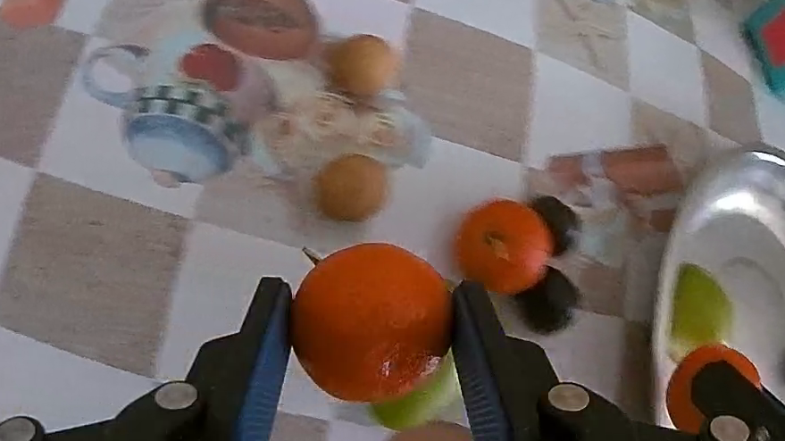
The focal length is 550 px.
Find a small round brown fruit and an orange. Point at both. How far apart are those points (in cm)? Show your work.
Small round brown fruit: at (353, 187), depth ≈ 19.4 cm
Orange: at (372, 315), depth ≈ 10.5 cm
Offset in the image plane ≈ 2.0 cm
Depth offset = 19.4 - 10.5 = 8.9 cm
Total distance = √(offset in the image plane² + depth offset²) = √(2.0² + 8.9²) = 9.1 cm
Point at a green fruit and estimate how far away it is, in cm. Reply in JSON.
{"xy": [437, 392], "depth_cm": 16.9}
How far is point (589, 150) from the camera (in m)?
0.25
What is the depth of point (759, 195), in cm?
27.3
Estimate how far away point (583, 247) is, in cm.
23.6
